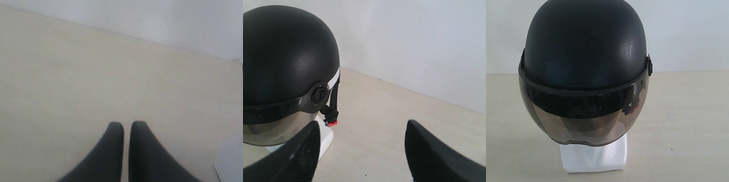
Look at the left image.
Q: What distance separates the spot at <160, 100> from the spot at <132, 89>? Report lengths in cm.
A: 5.1 centimetres.
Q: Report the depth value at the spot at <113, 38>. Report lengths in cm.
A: 63.3 centimetres.
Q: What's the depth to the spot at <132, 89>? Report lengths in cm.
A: 48.3 centimetres.
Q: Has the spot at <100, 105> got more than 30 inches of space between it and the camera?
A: No.
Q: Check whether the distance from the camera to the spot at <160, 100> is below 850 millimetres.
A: Yes.
